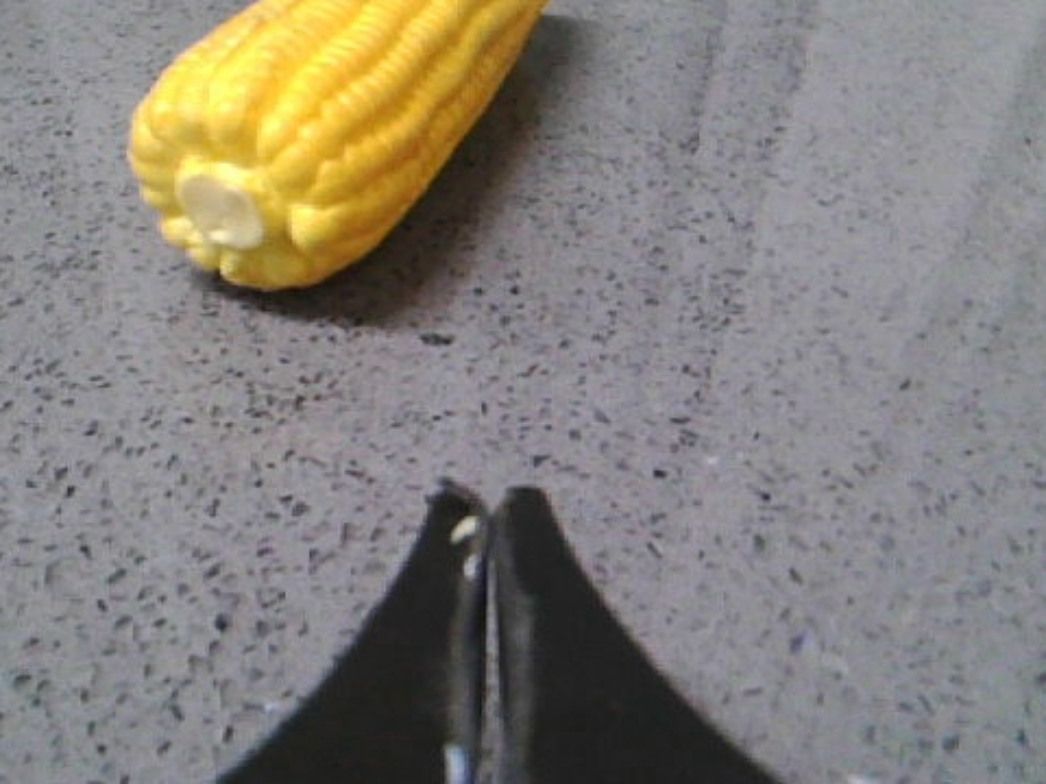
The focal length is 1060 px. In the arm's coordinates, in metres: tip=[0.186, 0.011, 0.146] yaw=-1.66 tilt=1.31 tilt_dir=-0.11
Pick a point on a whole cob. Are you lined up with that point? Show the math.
Whole cob: pixel (351, 79)
Where the gripper would land if it went straight down: (479, 759)
Offset right in the image ≈ -0.025 m
Offset up in the image ≈ 0.103 m
Image right, in the arm's axes = (cos(yaw), sin(yaw)) = (cos(-1.66), sin(-1.66)) = (-0.089, -0.996)
Image up, in the arm's axes = (-sin(yaw), cos(yaw)) = (0.996, -0.089)
Move = offset right · image right + offset up · image up = -0.025 · (-0.089, -0.996) + 0.103 · (0.996, -0.089) = (0.105, 0.016) m
Target = tip + move = (0.186, 0.011) + (0.105, 0.016) = (0.291, 0.027) m
Distance to move = √(0.105² + 0.016²) = 0.106 m
Lined up (within 0.02 m)? 0.106 ≥ 0.02, so no
